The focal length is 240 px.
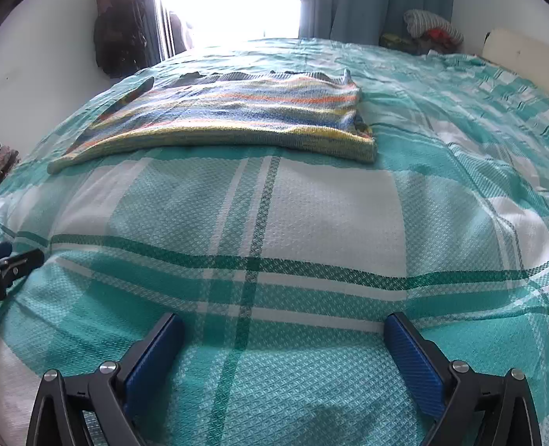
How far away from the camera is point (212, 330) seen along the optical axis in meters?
0.092

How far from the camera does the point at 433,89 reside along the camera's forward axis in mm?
402

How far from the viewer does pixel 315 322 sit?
90mm

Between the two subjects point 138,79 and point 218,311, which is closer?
point 218,311

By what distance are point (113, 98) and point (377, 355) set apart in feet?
1.927

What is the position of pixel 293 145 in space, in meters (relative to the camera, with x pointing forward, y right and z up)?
(0.160, 0.013, 0.054)

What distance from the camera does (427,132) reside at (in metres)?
0.202

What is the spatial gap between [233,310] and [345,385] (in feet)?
0.178

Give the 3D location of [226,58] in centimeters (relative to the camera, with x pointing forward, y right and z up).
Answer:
(53.5, -13.1, 45.1)

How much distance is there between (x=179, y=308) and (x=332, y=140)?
0.137 meters

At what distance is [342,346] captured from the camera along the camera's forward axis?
0.084 meters

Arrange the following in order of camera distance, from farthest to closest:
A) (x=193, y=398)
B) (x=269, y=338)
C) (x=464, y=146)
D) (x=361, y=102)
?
(x=361, y=102) → (x=464, y=146) → (x=269, y=338) → (x=193, y=398)

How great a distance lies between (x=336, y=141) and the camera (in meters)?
0.154

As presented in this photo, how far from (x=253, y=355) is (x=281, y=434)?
3.4 cm

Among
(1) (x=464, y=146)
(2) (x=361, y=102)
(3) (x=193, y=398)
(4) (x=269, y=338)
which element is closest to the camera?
(3) (x=193, y=398)

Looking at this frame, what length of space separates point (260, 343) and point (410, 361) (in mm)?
59

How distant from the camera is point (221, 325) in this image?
92mm

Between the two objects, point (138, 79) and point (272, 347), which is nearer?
point (272, 347)

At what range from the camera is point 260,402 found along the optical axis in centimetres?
6.5

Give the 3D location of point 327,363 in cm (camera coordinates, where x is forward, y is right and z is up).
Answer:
(7.8, 2.0, -5.3)

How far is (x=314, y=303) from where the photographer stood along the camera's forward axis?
3.66 inches

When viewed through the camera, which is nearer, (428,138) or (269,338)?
(269,338)

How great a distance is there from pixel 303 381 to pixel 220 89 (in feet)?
1.033
